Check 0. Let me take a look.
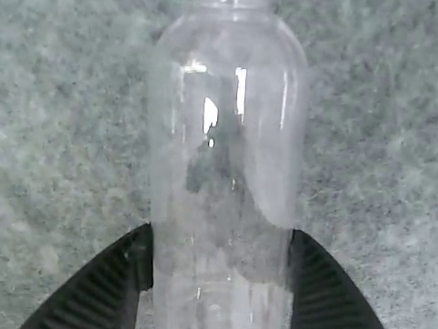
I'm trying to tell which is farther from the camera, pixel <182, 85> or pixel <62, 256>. Pixel <62, 256>
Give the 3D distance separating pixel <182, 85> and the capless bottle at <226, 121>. Around 1.5 centimeters
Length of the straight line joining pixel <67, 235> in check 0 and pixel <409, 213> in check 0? Around 12.5 centimeters
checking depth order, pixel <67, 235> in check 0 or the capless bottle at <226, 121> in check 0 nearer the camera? The capless bottle at <226, 121> in check 0
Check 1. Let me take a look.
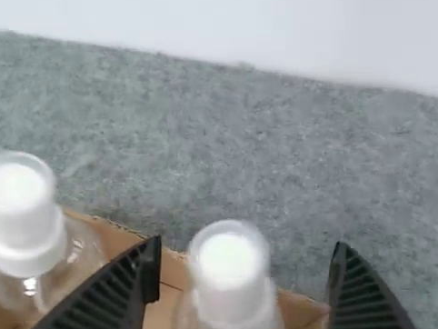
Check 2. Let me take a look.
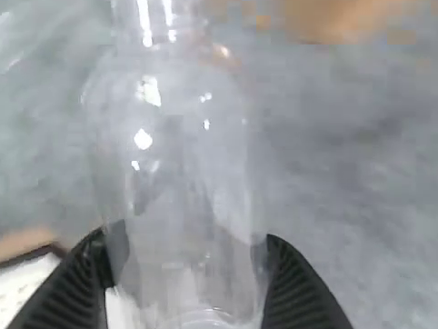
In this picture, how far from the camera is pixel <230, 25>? Around 19.5 centimeters
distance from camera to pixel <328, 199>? Around 23.1 centimeters
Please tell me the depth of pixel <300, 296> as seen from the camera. Around 10.0 centimeters
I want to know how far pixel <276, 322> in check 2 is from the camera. Around 9.3 centimeters
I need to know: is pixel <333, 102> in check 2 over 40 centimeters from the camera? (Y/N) N
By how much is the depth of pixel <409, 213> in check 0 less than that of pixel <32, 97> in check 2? 4.5 centimeters
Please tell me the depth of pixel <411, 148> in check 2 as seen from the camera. Around 22.2 centimeters
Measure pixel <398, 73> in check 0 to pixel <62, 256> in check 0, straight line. Around 13.1 centimeters
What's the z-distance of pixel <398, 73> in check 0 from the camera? Around 13.7 centimeters
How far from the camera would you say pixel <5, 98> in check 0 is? Around 12.7 centimeters
